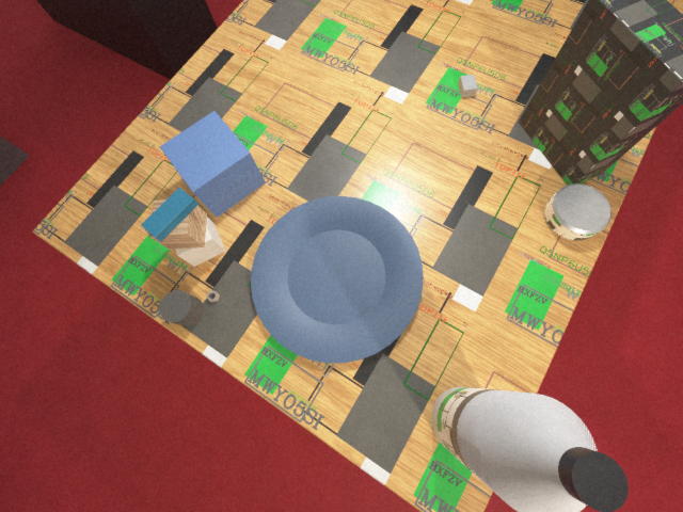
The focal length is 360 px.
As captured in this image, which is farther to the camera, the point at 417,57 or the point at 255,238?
the point at 417,57

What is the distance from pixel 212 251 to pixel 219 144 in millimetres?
168

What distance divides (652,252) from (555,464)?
1.301 meters

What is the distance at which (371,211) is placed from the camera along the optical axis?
59.6 cm

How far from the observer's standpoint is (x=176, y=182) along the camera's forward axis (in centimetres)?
65.6

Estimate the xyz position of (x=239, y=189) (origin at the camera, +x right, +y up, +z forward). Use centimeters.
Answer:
(-17.0, 11.2, 60.7)

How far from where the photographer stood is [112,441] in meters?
1.112

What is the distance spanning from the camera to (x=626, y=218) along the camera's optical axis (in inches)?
48.05

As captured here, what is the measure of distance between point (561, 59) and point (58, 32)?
2172mm

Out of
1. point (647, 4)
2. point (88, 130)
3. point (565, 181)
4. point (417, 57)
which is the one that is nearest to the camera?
point (647, 4)

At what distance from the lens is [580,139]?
0.536 m

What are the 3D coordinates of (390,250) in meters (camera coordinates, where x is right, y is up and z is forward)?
(0.077, 0.009, 0.577)

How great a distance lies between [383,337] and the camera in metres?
0.530

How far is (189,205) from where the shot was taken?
495mm

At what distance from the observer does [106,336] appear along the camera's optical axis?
3.999 ft

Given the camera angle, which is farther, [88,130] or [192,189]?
[88,130]

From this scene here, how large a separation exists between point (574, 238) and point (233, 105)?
644 mm
